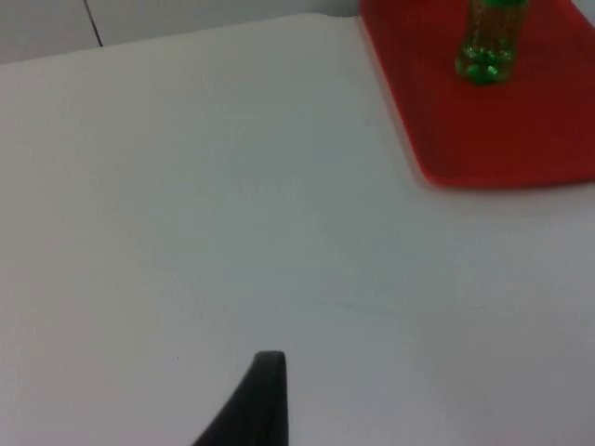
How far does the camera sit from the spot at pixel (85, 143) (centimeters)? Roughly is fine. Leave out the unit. 59
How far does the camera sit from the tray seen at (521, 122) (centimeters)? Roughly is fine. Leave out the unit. 58
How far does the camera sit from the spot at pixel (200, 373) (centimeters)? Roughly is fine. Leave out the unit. 42
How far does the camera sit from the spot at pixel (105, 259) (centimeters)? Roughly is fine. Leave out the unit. 49
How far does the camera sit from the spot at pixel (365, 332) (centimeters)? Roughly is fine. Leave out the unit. 44
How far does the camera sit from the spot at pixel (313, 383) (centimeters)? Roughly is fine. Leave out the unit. 41
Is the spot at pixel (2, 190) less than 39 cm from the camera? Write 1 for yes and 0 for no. 0
